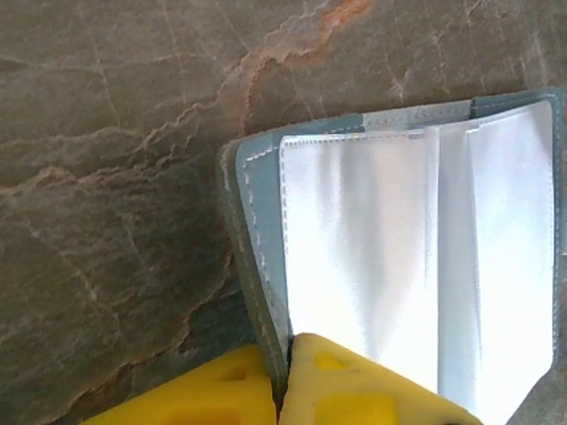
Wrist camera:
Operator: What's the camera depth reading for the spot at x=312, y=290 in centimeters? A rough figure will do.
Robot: 11 cm
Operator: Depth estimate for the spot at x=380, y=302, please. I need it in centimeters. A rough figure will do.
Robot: 12 cm
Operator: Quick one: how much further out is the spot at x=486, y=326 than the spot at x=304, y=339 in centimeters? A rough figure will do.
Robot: 7 cm
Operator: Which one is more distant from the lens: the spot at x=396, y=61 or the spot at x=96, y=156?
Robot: the spot at x=396, y=61
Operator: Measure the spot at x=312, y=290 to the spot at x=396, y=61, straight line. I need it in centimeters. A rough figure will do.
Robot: 6 cm
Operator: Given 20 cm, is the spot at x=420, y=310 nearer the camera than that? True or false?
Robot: true
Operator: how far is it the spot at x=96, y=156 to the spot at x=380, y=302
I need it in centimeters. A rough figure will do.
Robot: 7 cm
